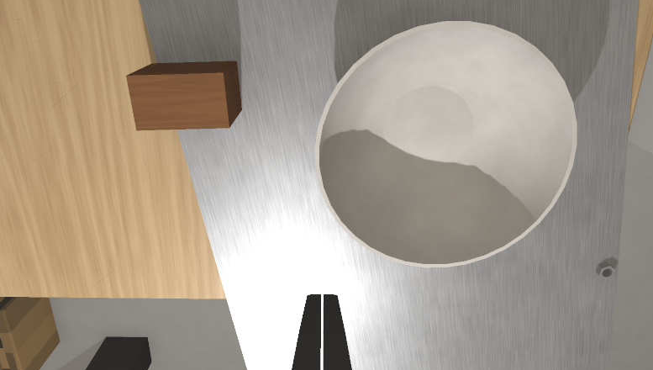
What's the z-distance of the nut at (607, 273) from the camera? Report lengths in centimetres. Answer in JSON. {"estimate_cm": 43.9}
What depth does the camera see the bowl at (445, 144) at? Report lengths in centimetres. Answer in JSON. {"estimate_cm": 39.2}
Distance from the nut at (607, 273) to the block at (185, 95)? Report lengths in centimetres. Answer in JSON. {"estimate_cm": 39.3}
